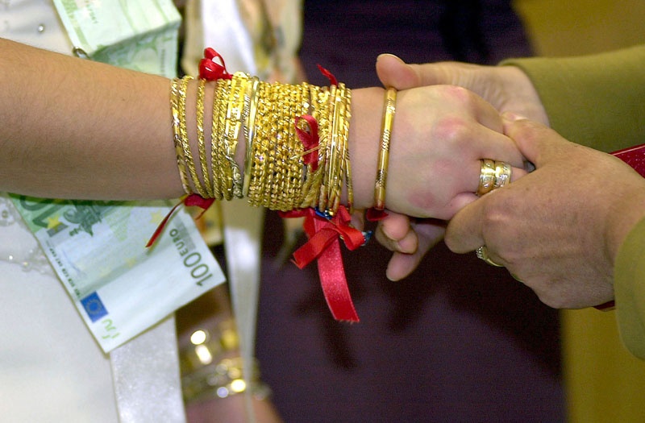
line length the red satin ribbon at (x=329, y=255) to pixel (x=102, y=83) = 15.4 cm
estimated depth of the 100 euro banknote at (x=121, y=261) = 56.8 cm
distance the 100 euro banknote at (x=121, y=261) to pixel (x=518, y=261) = 22.2 cm
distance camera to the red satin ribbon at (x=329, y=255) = 55.5 cm
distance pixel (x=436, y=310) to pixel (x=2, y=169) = 32.4 cm
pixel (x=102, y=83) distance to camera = 50.5 cm
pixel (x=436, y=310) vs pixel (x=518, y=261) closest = Pixel (x=518, y=261)
